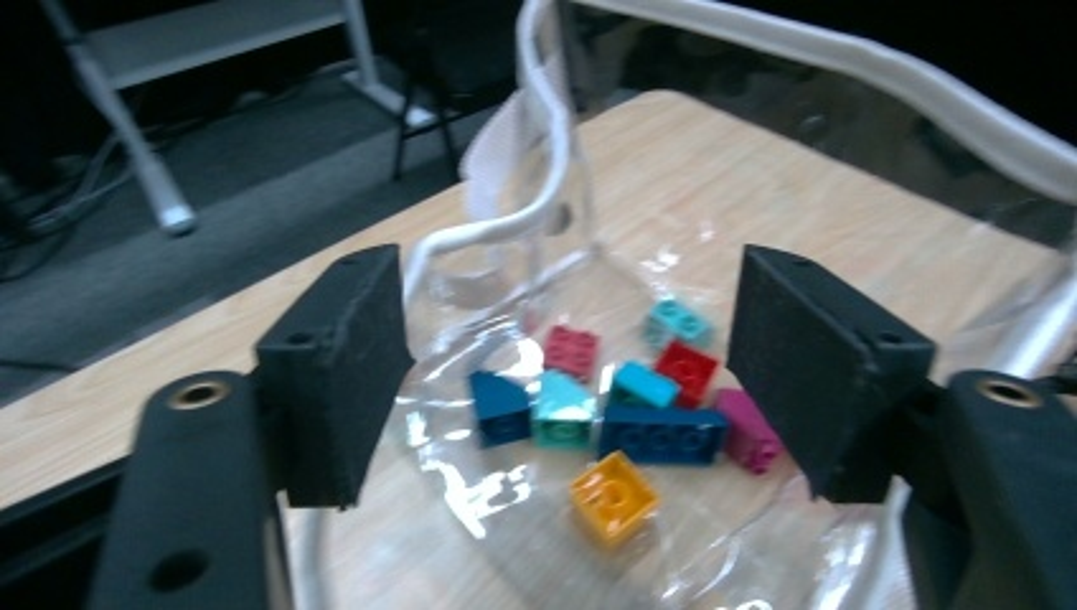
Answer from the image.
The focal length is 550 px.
grip width for the turquoise block at (562, 413) (centimetres)	3
sensor-to-turquoise block at (562, 413) distance (centimetres)	28
